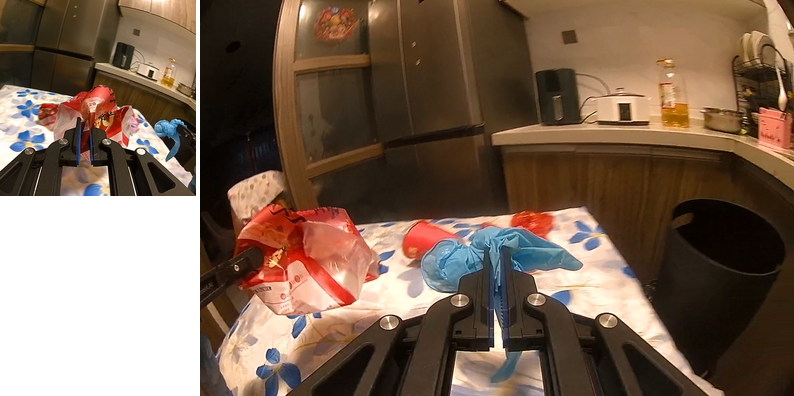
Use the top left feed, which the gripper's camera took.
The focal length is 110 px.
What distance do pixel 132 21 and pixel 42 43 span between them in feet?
3.95

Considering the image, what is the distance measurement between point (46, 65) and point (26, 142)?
0.97 m

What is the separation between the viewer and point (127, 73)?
919 millimetres

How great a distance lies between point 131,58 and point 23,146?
1318 mm

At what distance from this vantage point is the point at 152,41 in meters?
1.22

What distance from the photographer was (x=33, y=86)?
115.3 centimetres

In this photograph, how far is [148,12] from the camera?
0.84 meters

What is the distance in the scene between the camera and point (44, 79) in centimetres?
106.1

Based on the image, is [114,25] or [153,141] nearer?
[153,141]

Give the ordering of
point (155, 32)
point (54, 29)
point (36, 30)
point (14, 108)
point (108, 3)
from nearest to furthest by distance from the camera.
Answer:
point (14, 108), point (108, 3), point (54, 29), point (36, 30), point (155, 32)

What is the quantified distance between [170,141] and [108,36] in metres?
1.08

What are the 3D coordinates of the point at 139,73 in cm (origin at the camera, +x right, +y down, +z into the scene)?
(47.0, -26.9, 116.9)

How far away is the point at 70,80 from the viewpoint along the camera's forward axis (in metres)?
0.97

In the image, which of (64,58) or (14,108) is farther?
(64,58)

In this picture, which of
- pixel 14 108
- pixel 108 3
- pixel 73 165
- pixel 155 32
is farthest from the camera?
pixel 155 32

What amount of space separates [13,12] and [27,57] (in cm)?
58.1

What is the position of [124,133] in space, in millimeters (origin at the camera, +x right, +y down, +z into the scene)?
(32, 44, 128)

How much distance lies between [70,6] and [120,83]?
866 millimetres

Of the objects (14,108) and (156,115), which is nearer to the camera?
(14,108)

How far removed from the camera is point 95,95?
123 mm

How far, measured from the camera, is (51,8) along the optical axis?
0.80 meters

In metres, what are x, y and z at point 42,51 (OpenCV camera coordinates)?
(-0.567, -0.489, 0.974)

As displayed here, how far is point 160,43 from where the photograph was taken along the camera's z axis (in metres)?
1.20
